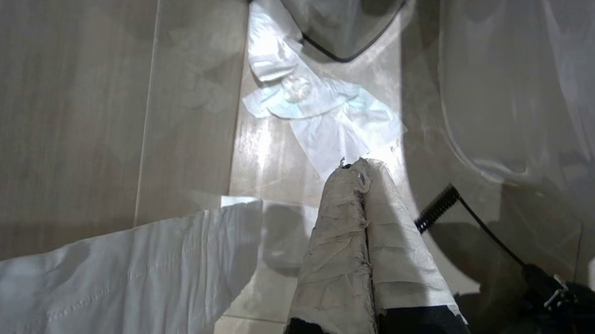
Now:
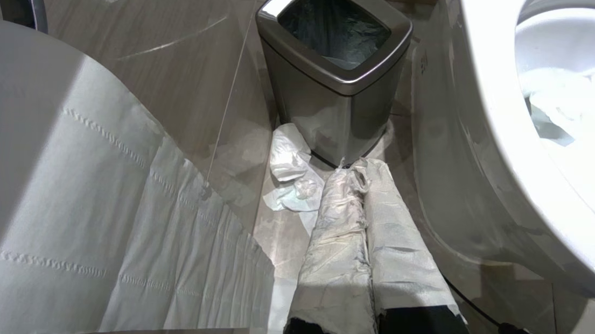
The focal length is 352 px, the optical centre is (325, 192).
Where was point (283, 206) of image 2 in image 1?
[269, 113]
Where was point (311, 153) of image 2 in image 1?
[302, 37]
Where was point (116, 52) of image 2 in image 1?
out of view
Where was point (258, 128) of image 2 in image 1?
[229, 0]
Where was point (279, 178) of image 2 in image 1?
[261, 77]
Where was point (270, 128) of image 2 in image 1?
[245, 0]
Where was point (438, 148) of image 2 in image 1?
[481, 39]
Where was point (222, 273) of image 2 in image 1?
[160, 317]
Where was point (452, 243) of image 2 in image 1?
[476, 161]
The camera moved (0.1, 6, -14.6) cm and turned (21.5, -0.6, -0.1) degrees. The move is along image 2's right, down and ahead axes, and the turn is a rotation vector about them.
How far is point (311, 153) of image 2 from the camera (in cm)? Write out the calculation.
Same point in image 1: (302, 37)
Lens distortion: small
Corrected for the turn = (302, 37) rotated by (-21.5, 0.6, 0.1) degrees = (308, 178)
Disparity in y = 178 - 153 = 25 px
Pixels from centre = 178 - 192 = -14 px
Depth = (focal length * move down - pixels from centre * move ahead) / disparity = (352 * 6 - (-14) * (-14.6)) / 25 = (2112 - 204.4) / 25 = 1907.6 / 25 = 76.3 cm
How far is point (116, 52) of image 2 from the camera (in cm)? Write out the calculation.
Same point in image 1: out of view, so can't triangulate
Estimated depth ≈ 26.3 cm
